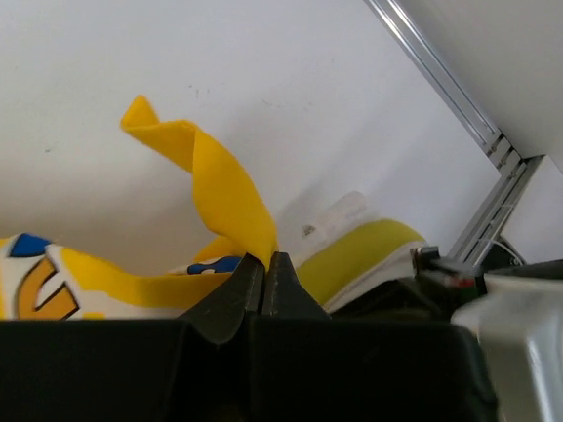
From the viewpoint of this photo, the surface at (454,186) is 58 cm away.
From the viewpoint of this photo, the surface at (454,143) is 59 cm away.
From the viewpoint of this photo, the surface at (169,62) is 45 cm away.
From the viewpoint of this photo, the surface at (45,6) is 41 cm away.
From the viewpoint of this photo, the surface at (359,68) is 55 cm away.
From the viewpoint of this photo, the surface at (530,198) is 62 cm away.
